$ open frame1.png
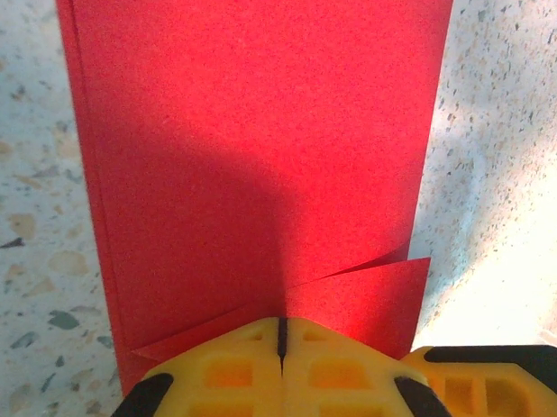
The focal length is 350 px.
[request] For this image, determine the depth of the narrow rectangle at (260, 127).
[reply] 72 millimeters
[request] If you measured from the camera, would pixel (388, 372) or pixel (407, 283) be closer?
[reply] Pixel (388, 372)
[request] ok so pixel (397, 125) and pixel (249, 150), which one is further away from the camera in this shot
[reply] Pixel (397, 125)
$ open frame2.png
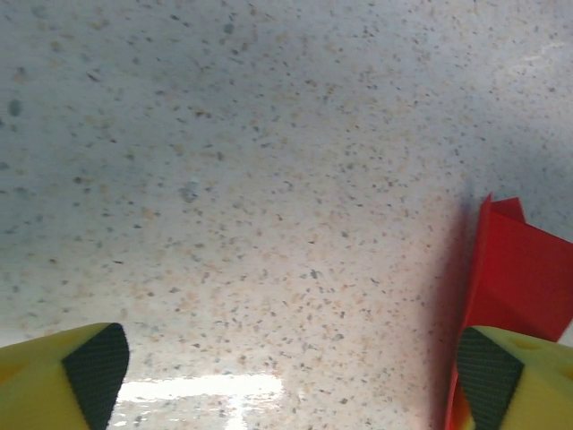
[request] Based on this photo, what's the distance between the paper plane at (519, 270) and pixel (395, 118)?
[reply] 125 millimeters
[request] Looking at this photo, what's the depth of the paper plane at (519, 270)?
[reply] 216 millimeters
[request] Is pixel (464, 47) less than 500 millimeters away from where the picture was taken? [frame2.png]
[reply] Yes
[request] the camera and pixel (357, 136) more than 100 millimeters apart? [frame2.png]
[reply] Yes
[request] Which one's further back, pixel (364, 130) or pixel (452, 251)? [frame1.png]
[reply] Pixel (452, 251)
